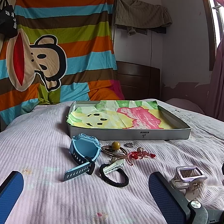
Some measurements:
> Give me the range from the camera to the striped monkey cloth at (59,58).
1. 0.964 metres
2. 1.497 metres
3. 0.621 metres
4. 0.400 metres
2.
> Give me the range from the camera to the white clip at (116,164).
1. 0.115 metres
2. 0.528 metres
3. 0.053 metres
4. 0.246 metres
4.
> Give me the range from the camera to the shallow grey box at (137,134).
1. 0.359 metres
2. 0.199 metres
1.
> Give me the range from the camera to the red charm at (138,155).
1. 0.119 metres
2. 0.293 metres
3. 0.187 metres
2.
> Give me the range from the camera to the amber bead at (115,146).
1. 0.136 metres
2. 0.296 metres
2.
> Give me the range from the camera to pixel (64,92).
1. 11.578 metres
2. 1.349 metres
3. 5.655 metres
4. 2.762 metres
2.
